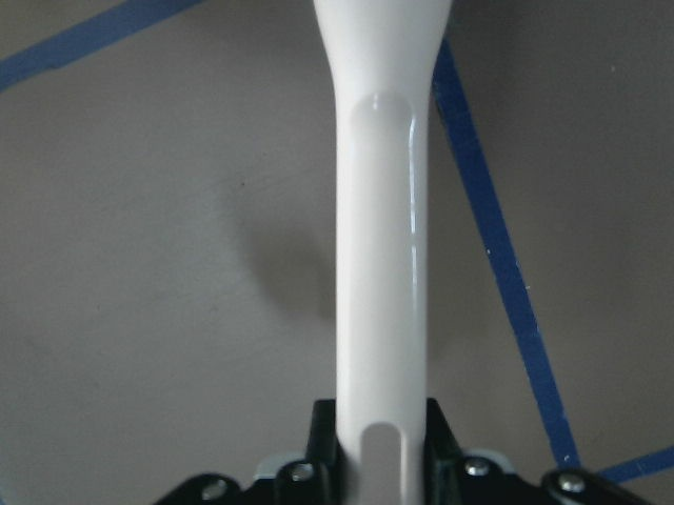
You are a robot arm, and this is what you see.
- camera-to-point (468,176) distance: 18 centimetres
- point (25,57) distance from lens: 16 centimetres
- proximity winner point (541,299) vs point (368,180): point (368,180)
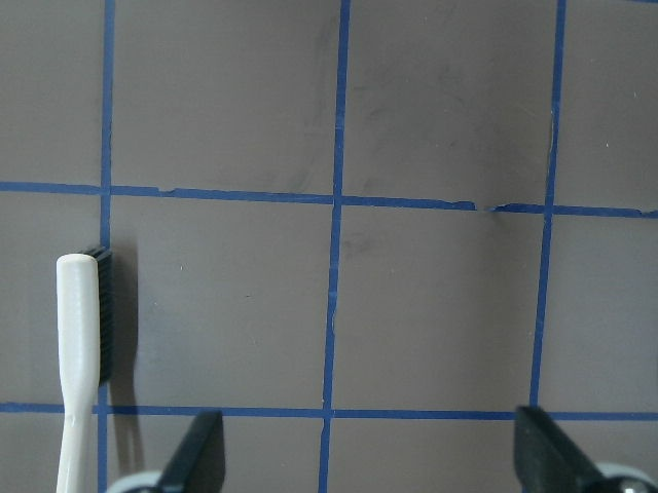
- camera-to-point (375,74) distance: 51 centimetres
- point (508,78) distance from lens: 52 centimetres
